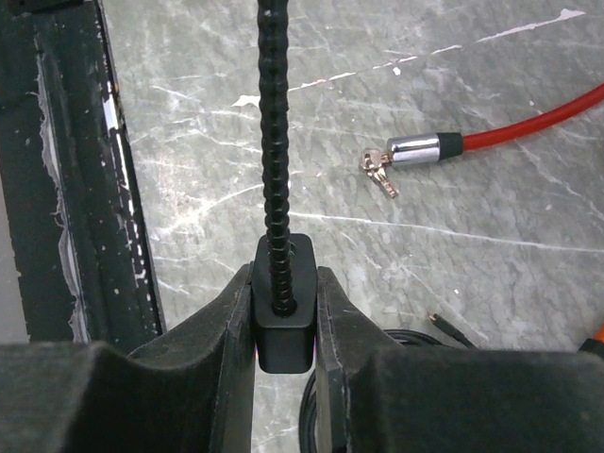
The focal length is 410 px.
What distance is pixel (93,35) from the camera at in inches? -> 15.5
Estimate how far from the lens the grey marbled worktop near (463,284) is. Use inches. -> 13.6
Guess how far pixel (112,181) is from the lens. Use inches. -> 14.8
In this image, which is closer: pixel (253,82) or pixel (285,366)? -> pixel (285,366)
In this picture, how far from the camera is pixel (395,167) in inches? -> 14.2
what depth is pixel (462,141) at
Use inches. -> 13.6
Is pixel (324,142) less than 31 inches out from the lens? -> yes
